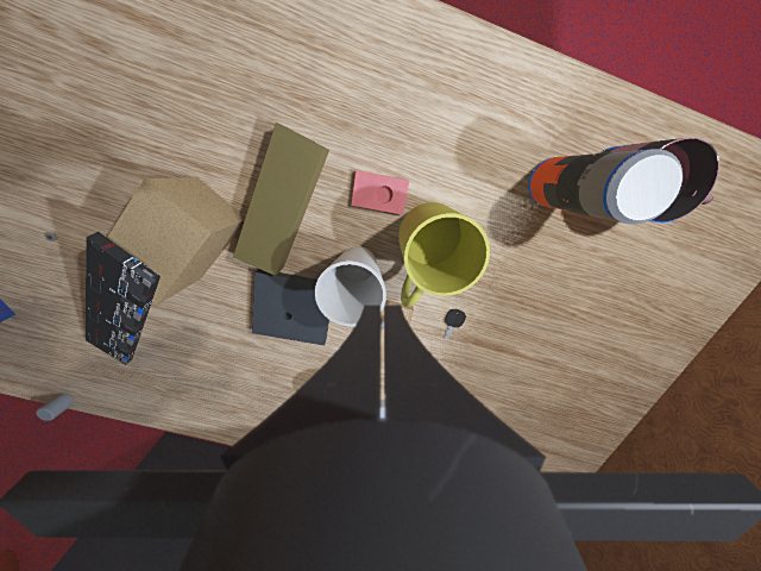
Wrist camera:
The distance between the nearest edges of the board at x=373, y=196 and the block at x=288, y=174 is 3.5 cm.
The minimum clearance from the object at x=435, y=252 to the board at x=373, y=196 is 0.5 cm.
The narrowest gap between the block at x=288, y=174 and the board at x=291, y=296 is 0.8 cm.
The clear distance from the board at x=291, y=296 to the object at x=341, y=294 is 1.3 cm.
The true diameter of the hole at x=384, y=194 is 1.9 cm.
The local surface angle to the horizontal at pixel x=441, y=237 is 0°.
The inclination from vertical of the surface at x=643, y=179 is 90°.
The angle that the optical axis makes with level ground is 68°.
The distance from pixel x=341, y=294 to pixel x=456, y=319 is 16.5 cm.
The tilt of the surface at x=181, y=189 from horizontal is 90°.
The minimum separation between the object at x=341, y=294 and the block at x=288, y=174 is 5.7 cm.
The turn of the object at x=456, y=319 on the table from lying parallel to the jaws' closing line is 71°.
